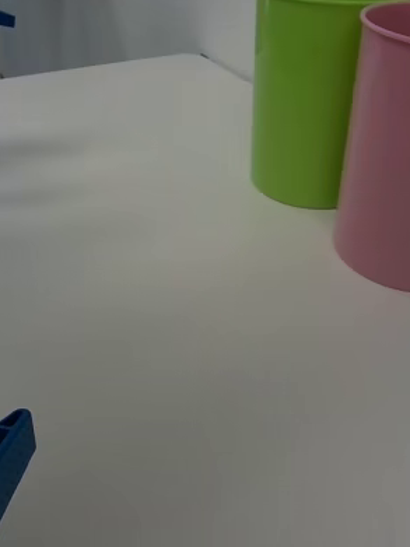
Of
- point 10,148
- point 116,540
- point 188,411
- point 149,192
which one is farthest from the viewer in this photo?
point 10,148

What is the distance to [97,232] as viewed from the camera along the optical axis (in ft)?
1.913

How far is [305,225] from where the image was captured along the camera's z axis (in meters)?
0.595

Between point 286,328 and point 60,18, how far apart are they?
1.710m

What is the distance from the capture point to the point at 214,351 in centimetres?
44.7

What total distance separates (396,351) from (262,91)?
1.017ft

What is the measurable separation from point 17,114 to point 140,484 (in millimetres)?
656

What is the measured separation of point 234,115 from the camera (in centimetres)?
84.4

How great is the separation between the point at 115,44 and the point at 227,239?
1.100 meters

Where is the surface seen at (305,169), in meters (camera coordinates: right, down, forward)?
(0.110, -0.113, 0.593)

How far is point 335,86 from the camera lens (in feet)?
1.738

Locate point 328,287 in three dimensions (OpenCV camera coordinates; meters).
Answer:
(0.115, 0.013, 0.510)

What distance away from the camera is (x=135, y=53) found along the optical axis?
1.375 m

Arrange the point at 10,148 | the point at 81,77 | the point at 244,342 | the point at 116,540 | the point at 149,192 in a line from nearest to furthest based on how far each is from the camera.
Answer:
1. the point at 116,540
2. the point at 244,342
3. the point at 149,192
4. the point at 10,148
5. the point at 81,77

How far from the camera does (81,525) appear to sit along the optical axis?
0.334 meters

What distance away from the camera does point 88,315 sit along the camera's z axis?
481 millimetres

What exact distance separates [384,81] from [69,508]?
1.245 ft

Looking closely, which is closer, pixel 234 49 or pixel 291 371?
pixel 291 371

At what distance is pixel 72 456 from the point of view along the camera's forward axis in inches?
14.62

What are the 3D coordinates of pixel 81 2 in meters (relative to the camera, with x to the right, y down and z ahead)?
(-0.359, -0.795, 1.605)

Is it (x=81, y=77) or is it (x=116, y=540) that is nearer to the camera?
(x=116, y=540)

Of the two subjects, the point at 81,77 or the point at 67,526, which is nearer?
the point at 67,526

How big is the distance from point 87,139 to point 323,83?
14.34 inches
